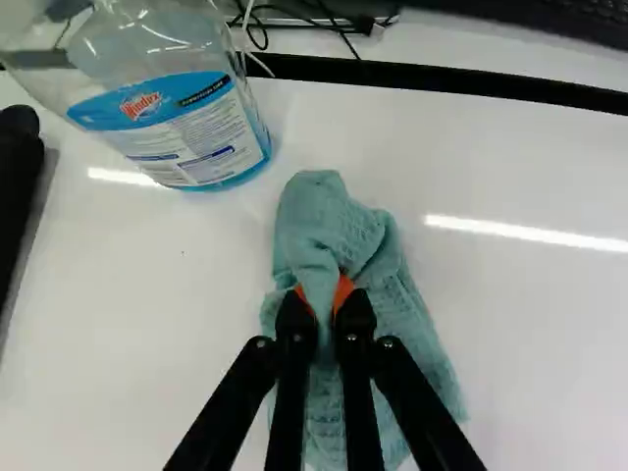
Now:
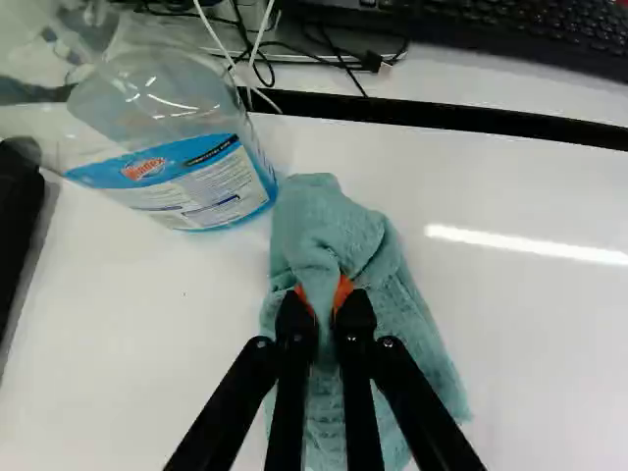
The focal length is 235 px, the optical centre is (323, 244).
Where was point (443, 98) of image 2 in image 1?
[435, 61]
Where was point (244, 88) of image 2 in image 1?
[239, 53]
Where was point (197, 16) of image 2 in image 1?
out of view
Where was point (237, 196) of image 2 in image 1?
[232, 148]
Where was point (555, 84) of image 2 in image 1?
[546, 49]
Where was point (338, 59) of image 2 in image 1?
[331, 22]
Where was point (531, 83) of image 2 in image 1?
[522, 47]
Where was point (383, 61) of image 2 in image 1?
[375, 23]
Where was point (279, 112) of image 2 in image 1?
[272, 76]
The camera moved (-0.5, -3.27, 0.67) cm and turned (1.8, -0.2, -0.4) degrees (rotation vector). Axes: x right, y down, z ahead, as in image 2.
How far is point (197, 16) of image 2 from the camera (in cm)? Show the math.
Same point in image 1: out of view, so can't triangulate
Depth ≈ 25.4 cm
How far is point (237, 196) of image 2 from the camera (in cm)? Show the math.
Same point in image 1: (232, 148)
Lens distortion: small
With the camera's turn undone = (232, 148) rotated by (-1.8, 0.2, 0.4) degrees = (235, 156)
Disparity in y = 156 - 196 = -40 px
Pixels from centre = 156 - 244 = -88 px
Depth = (focal length × move down - pixels from centre × move ahead) / disparity = (235 × (-3.27) - (-88) × 0.67) / (-40) = (-768.45 - (-58.96)) / (-40) = -709.49 / (-40) = 17.7 cm
